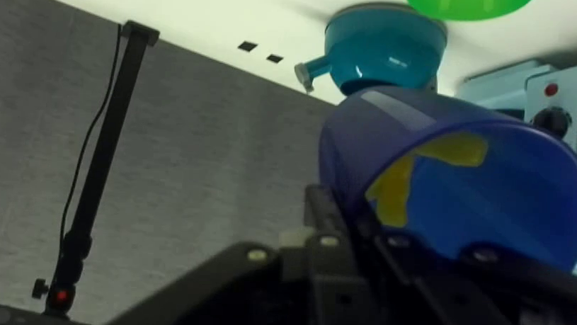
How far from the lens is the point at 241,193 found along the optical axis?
1232 mm

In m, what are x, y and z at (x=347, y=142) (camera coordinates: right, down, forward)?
(0.019, -0.007, 0.174)

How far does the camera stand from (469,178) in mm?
199

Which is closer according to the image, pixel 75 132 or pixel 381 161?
pixel 381 161

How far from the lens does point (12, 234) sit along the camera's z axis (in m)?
1.009

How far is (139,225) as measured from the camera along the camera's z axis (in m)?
1.121

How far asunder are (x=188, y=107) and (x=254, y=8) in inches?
26.14

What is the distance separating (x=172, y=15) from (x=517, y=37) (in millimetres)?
369

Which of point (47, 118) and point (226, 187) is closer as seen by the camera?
point (47, 118)

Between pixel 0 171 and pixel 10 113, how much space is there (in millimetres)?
122

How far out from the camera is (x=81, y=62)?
42.76 inches

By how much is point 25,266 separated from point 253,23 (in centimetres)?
75.1

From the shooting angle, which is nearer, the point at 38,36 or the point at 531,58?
the point at 531,58

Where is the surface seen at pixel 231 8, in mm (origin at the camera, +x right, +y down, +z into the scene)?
(-63, -169, 564)

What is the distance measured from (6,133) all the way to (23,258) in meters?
0.258

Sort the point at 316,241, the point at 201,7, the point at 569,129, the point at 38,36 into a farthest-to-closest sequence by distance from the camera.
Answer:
the point at 38,36 > the point at 201,7 > the point at 569,129 > the point at 316,241

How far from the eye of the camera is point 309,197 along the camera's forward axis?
0.163 m

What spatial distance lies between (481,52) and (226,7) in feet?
0.894

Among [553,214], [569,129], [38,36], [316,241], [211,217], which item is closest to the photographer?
[316,241]

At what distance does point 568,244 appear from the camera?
170 mm

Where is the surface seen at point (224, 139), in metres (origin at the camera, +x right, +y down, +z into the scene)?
(-0.153, -0.054, 1.225)

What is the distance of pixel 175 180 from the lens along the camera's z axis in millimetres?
1168

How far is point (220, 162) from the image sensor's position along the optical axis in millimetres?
1216
